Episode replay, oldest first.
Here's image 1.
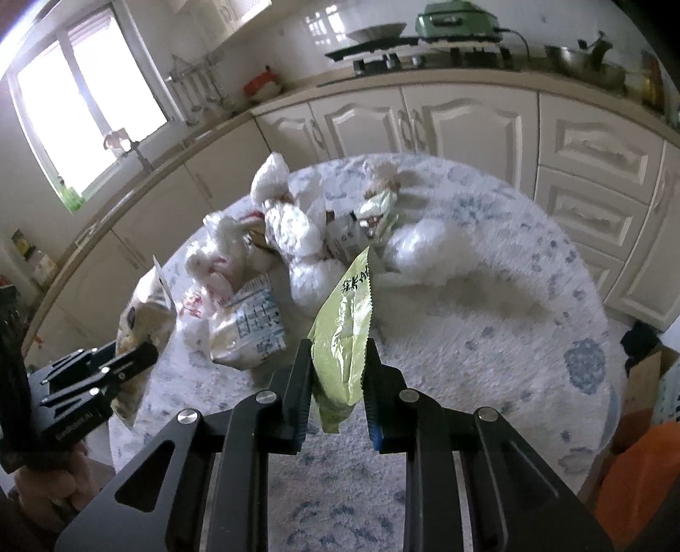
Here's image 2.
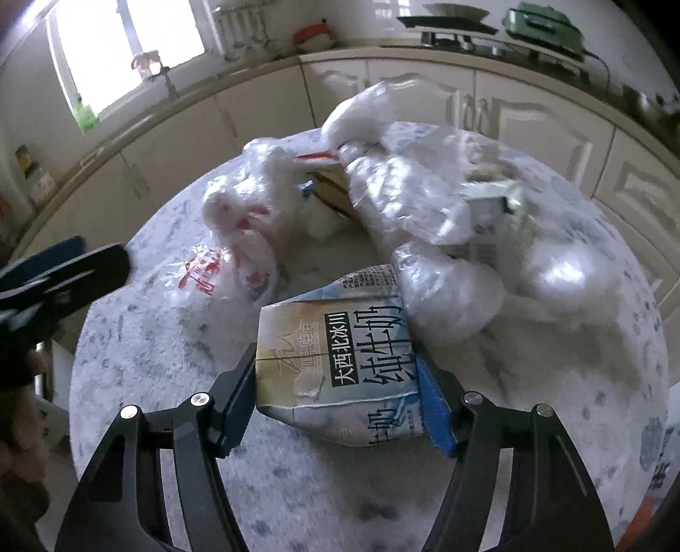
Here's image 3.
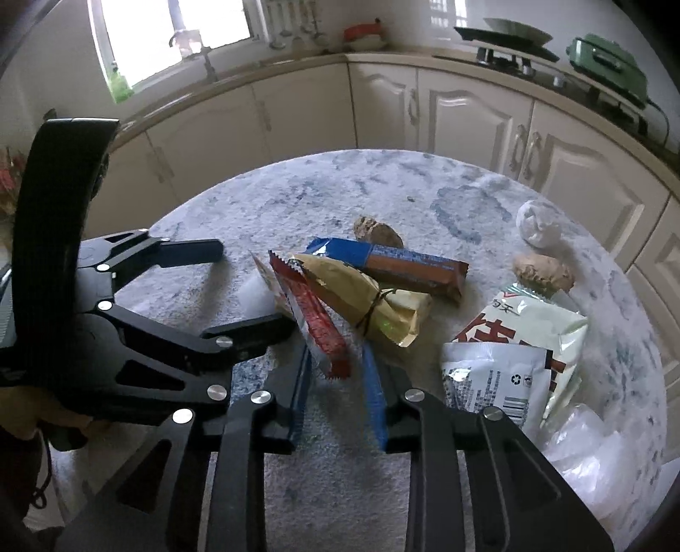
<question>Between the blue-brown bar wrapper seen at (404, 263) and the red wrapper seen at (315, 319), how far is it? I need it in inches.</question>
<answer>I get 2.5 inches.</answer>
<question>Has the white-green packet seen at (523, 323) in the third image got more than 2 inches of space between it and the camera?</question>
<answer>Yes.</answer>
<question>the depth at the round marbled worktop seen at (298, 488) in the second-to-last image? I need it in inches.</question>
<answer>Roughly 3.6 inches from the viewpoint.</answer>
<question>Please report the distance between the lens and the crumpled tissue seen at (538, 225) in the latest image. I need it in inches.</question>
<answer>I'd say 5.6 inches.</answer>
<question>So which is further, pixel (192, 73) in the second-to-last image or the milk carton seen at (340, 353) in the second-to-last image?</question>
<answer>My answer is pixel (192, 73) in the second-to-last image.</answer>
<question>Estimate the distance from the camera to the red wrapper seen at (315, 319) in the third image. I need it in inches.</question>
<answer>Somewhere near 4.5 inches.</answer>
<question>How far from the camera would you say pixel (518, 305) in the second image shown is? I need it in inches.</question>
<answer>About 4.6 inches.</answer>
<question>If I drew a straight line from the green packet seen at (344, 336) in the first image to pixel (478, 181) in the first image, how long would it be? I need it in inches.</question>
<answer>~10.5 inches</answer>
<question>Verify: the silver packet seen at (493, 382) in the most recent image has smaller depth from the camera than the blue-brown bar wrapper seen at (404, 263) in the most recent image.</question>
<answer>Yes.</answer>
